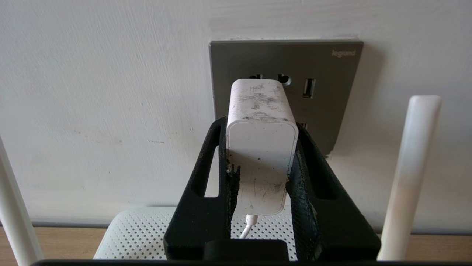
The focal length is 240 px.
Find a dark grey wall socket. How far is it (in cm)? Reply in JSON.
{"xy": [312, 65], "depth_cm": 14.2}
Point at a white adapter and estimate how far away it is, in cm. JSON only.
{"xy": [261, 126], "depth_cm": 9.5}
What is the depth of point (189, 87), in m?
0.164
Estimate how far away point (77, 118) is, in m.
0.184
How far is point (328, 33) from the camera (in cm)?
14.3
